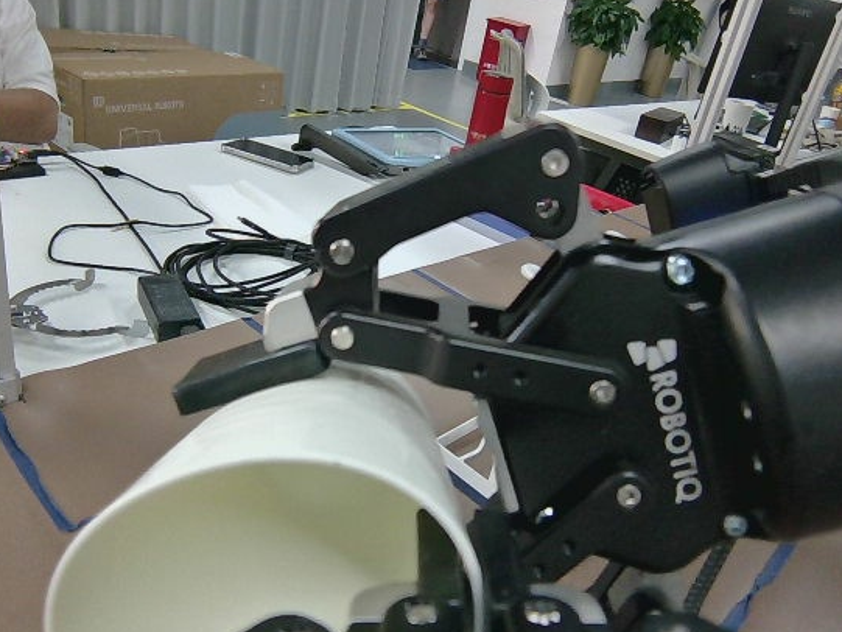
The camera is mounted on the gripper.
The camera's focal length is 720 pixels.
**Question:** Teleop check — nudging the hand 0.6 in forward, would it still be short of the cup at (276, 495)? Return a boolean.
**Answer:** true

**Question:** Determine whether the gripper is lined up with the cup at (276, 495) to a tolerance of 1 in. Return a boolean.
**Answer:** false

